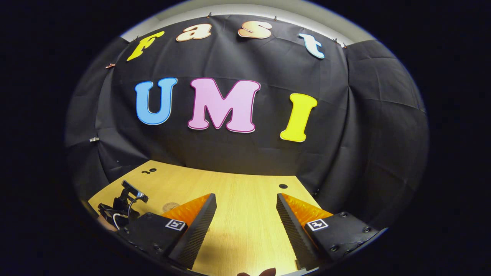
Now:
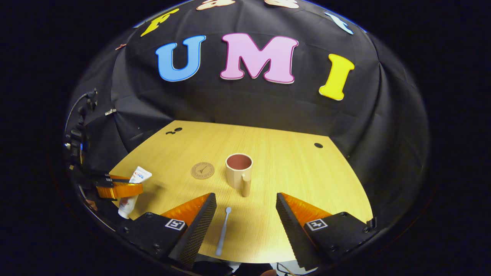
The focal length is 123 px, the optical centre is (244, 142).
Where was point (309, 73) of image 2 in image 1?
[270, 117]
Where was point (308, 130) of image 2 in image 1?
[273, 172]
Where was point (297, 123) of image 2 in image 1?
[261, 167]
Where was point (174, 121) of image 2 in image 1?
[149, 161]
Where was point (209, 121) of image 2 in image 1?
[180, 165]
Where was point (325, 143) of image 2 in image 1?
[291, 183]
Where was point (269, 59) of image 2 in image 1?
[231, 109]
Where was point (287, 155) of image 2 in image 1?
[249, 199]
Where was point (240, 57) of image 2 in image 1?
[205, 107]
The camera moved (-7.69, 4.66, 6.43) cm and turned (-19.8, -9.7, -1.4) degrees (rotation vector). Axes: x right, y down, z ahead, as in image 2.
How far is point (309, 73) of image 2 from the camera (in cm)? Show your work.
Match in image 1: (270, 117)
Lens distortion: too large to triangulate
Depth ≈ 44.9 cm
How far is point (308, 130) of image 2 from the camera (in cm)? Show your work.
Match in image 1: (273, 172)
Lens distortion: too large to triangulate
Depth ≈ 67.6 cm
